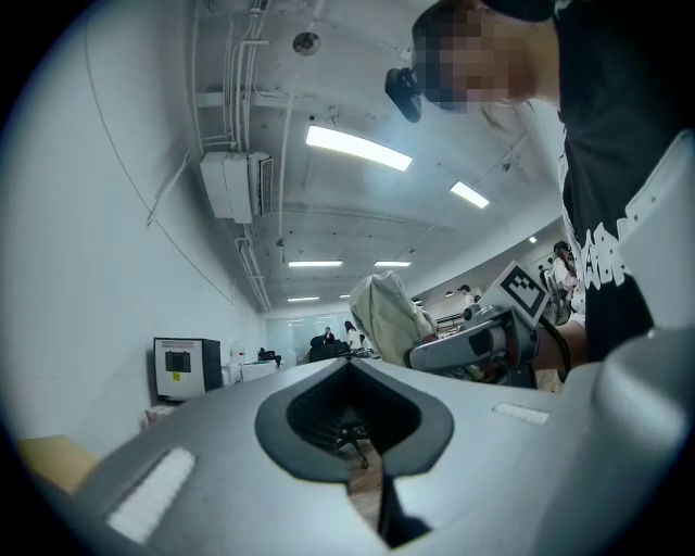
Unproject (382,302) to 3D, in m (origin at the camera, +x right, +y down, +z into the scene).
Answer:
(0.043, 0.030, 0.198)

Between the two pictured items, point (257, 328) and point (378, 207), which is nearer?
point (378, 207)

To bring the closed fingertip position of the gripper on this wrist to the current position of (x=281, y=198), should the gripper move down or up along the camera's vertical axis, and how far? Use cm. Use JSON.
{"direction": "up", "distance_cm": 114.3}

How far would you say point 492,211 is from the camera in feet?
11.599

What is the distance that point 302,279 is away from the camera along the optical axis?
20.289ft

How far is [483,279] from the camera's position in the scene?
5.074 meters

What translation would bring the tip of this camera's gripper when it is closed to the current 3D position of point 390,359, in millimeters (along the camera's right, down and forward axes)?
(45, 50, 81)

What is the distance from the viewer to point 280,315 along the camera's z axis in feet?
18.595

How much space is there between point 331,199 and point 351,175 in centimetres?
61.5

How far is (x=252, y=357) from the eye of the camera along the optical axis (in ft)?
13.710

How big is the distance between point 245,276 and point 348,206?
137.40 inches

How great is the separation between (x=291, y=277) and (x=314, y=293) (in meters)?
1.089

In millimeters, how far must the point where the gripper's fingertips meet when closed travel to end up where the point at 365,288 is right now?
112

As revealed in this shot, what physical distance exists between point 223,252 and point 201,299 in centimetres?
132.6

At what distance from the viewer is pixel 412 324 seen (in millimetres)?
181

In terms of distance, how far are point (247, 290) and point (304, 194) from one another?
3.402m

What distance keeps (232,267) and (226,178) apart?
251.6cm

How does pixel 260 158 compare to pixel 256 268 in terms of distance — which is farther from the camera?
pixel 256 268

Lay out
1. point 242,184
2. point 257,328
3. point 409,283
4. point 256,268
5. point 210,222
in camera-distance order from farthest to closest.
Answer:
point 409,283
point 257,328
point 256,268
point 210,222
point 242,184

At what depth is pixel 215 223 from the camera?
2.292 m

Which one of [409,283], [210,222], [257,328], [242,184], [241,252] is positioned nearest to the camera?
[242,184]

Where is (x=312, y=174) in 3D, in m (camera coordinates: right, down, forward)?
(-0.576, -1.671, 2.338)

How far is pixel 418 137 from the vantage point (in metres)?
1.867

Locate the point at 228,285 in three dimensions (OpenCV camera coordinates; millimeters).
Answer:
(-2521, 146, 3008)

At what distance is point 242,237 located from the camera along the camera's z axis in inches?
98.44

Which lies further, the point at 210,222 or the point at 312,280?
the point at 312,280

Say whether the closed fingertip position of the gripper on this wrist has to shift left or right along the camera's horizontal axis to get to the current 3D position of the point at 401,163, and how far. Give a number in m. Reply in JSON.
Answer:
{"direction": "right", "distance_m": 0.633}
